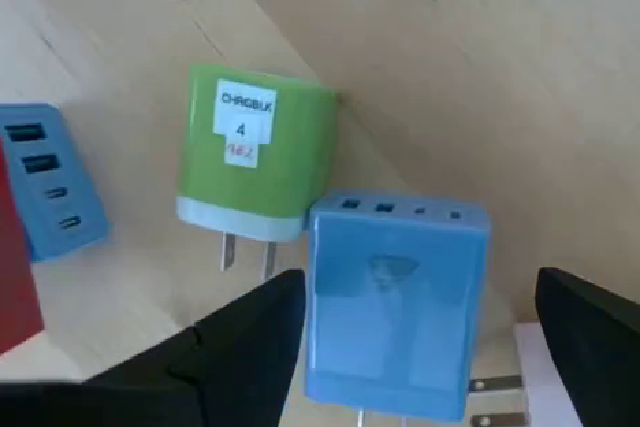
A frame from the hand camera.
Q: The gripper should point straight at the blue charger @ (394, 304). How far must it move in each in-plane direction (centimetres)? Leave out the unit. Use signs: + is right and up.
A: [-0.9, -0.2]
